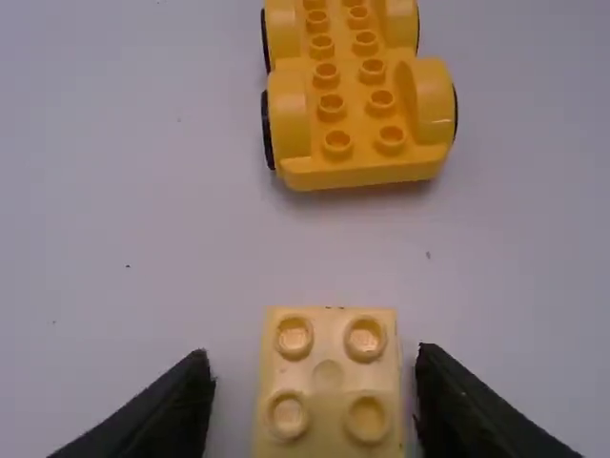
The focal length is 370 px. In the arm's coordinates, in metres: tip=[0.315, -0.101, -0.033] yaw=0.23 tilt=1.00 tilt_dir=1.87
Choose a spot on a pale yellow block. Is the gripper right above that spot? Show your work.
Pale yellow block: pixel (327, 410)
Where the gripper would land: (315, 367)
Offset right in the picture ≈ 0.004 m
Offset up in the picture ≈ -0.011 m
Picture right, in the arm's axes = (cos(yaw), sin(yaw)) = (cos(0.23), sin(0.23)) = (0.974, 0.228)
Picture up, in the arm's axes = (-sin(yaw), cos(yaw)) = (-0.228, 0.974)
Move = offset right × picture right + offset up × picture up = 0.004 × (0.974, 0.228) + (-0.011) × (-0.228, 0.974) = (0.006, -0.010) m
Target = tip + move = (0.315, -0.101) + (0.006, -0.010) = (0.321, -0.111) m
Distance to move = √(0.006² + (-0.010)²) = 0.012 m
Lined up (within 0.02 m)? 0.012 < 0.02, so yes
